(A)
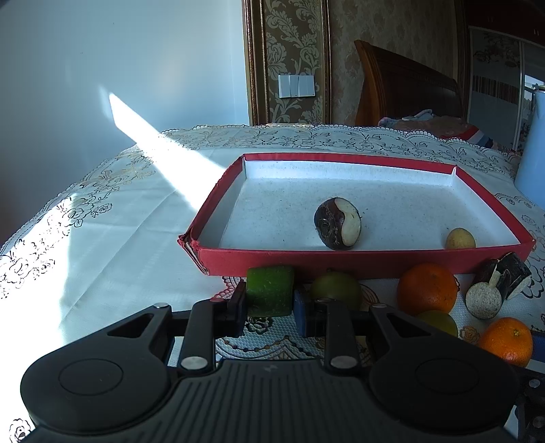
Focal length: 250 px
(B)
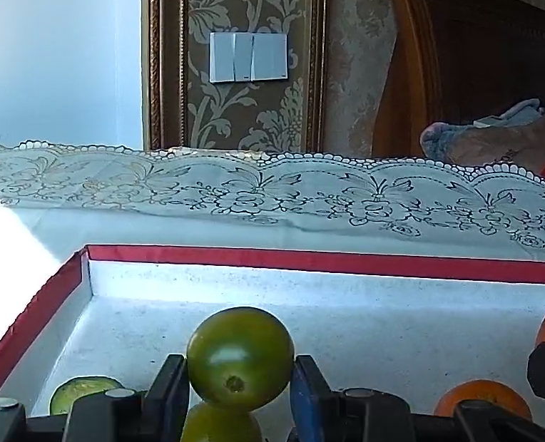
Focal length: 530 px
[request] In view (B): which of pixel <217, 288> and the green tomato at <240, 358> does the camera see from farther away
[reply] pixel <217, 288>
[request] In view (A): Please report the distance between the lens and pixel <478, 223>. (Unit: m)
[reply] 0.227
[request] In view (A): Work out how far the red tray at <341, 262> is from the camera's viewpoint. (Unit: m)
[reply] 0.161
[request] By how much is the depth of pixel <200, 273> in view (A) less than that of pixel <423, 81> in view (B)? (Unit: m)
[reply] 0.985
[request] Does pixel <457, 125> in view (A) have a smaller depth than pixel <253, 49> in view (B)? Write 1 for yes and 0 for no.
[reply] 0
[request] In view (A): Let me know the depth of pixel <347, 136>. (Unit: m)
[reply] 0.525
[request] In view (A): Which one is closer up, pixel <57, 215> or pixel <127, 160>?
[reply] pixel <57, 215>
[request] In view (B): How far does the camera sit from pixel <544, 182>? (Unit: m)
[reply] 0.595
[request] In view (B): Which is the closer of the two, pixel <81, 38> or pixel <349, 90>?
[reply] pixel <81, 38>
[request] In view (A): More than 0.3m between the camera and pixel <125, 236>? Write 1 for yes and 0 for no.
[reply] 0
